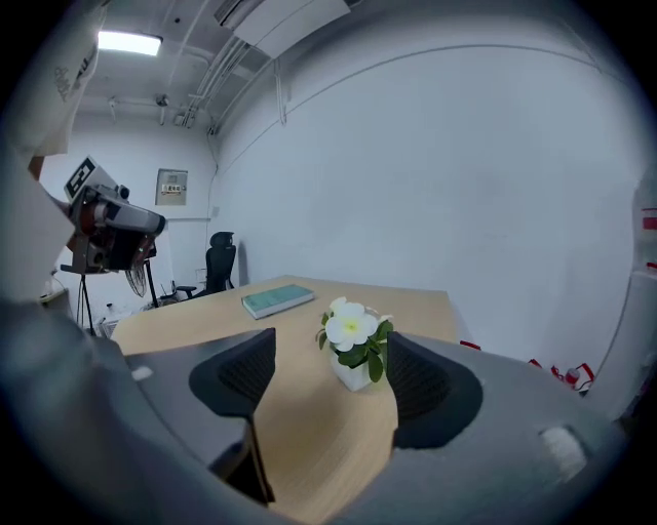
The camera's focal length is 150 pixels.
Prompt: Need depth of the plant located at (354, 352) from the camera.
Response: Somewhere near 187 millimetres.

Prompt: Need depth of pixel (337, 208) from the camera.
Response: Somewhere near 851 millimetres.

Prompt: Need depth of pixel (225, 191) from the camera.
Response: Somewhere near 1754 millimetres.

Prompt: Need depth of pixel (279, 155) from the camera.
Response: Somewhere near 1074 millimetres.

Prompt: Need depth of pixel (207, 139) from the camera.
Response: Somewhere near 1733 millimetres.

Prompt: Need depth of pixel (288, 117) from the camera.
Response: Somewhere near 980 millimetres.

